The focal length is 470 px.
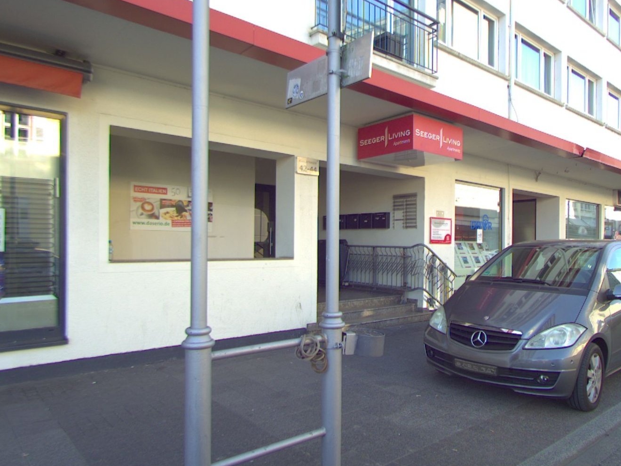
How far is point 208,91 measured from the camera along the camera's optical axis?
2.30 meters

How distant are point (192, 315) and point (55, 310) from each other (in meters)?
1.49

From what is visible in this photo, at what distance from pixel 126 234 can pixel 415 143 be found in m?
4.66

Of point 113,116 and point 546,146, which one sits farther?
point 546,146

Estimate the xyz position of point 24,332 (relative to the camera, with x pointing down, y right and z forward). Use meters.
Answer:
(0.99, -2.91, 5.06)

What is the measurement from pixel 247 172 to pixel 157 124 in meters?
3.09

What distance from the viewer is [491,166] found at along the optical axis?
1031 centimetres

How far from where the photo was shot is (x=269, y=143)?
6778 mm

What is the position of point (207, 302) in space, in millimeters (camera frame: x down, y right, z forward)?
(875, -1323, 6228)

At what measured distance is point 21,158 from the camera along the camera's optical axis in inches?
207

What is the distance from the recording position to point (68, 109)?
5.30 metres

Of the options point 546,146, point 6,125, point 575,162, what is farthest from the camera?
point 575,162

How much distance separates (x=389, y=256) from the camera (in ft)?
31.6

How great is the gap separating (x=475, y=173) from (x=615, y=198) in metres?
8.32

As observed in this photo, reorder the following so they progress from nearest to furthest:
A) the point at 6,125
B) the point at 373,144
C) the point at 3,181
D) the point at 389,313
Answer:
the point at 3,181 → the point at 373,144 → the point at 389,313 → the point at 6,125

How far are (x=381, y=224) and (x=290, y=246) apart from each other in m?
3.15

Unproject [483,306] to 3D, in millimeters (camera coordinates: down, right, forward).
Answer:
(720, 1762, 4604)

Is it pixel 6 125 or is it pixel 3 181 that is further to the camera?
pixel 6 125

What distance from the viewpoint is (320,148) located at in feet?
24.1

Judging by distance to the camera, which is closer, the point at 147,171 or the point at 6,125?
the point at 147,171

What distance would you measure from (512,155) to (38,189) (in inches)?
351

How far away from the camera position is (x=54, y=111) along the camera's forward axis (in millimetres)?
5313

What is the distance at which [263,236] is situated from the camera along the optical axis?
9.13 m
